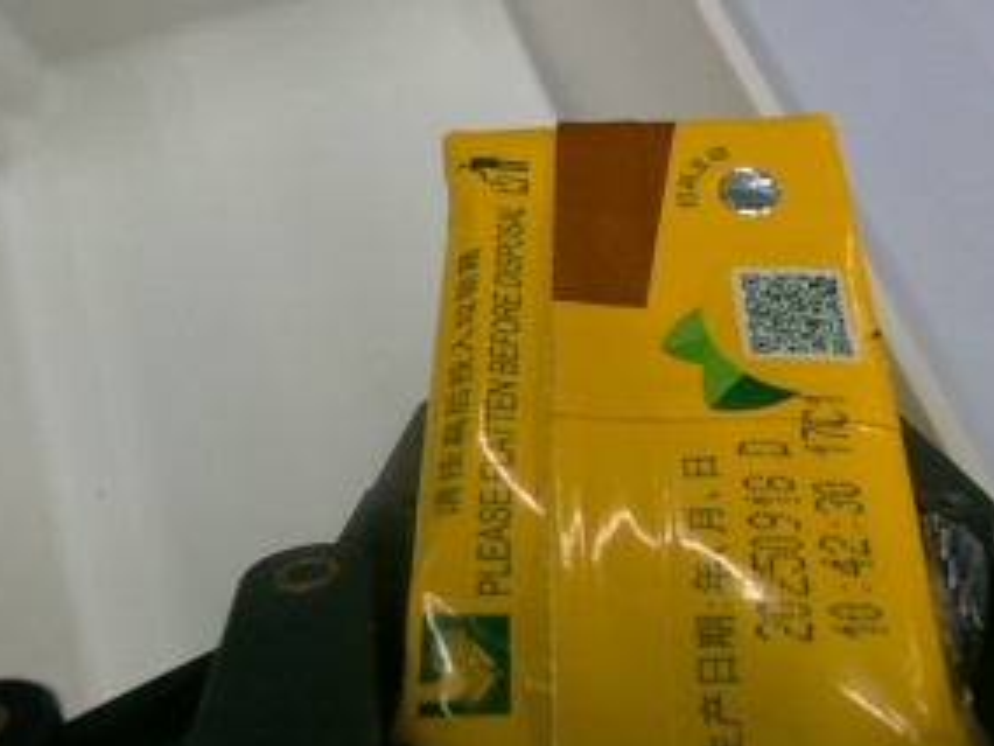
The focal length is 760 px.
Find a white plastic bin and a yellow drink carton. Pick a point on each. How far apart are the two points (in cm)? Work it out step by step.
White plastic bin: at (194, 264), depth ≈ 22.5 cm
Yellow drink carton: at (670, 474), depth ≈ 7.3 cm
Difference across the image ≈ 13.8 cm
Depth difference = 22.5 − 7.3 = 15.2 cm
Total distance = √(difference across the image² + depth difference²) = √(13.8² + 15.2²) = 20.5 cm
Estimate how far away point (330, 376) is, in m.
0.21
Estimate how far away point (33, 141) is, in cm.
23.5
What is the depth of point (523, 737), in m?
0.06
